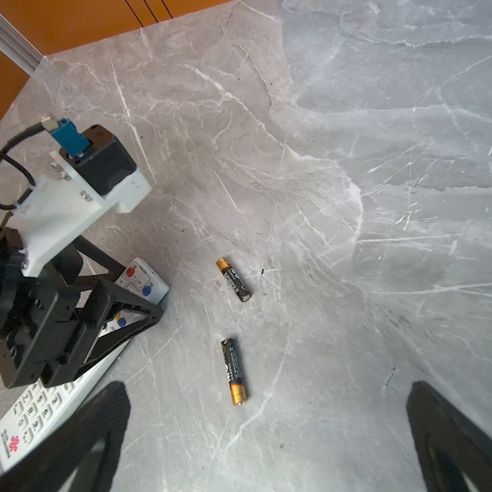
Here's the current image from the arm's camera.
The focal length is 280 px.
<question>If the remote were shoved straight away from the battery located at (230,351), which way would it slide in the camera's view, left or right?
(A) left
(B) right</question>
<answer>A</answer>
<question>Would a block dropped immediately to the image-right of the remote crowd the space between the remote and the battery located at (230,351)?
(A) no
(B) yes</question>
<answer>B</answer>
